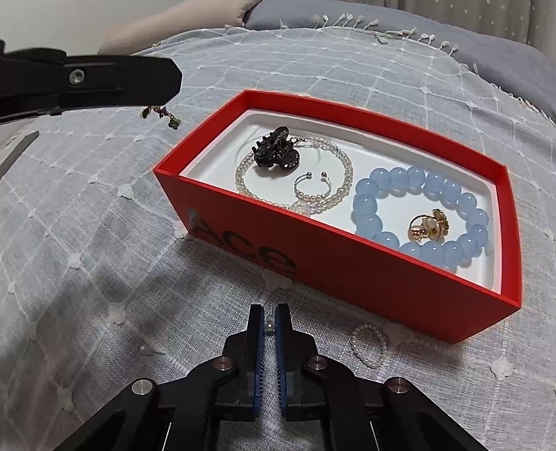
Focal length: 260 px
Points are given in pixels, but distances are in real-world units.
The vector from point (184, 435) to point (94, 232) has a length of 18 cm.
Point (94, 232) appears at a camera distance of 17 cm.
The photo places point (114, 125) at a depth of 29 cm.
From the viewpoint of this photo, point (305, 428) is 9 cm away.
